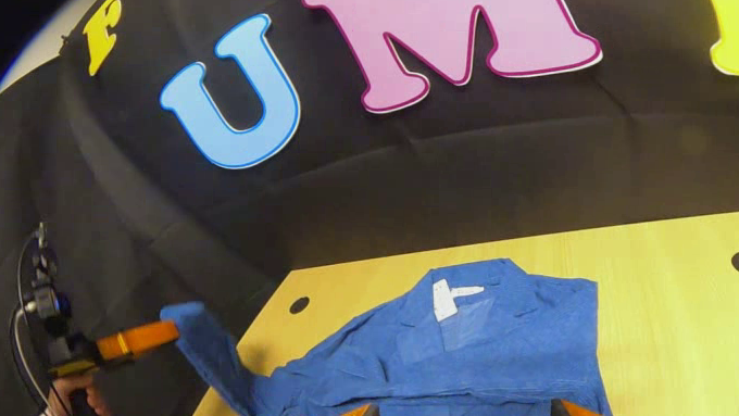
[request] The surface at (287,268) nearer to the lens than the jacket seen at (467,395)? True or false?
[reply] False.
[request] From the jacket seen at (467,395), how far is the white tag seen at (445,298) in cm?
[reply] 22.5 centimeters.
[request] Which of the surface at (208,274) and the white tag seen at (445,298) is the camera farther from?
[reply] The surface at (208,274).
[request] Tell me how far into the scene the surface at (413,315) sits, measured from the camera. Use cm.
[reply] 54.4 centimeters.
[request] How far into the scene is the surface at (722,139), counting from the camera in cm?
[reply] 31.8 centimeters.
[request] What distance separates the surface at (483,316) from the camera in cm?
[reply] 46.4 centimeters.
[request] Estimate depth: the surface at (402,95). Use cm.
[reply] 51.5 centimeters.
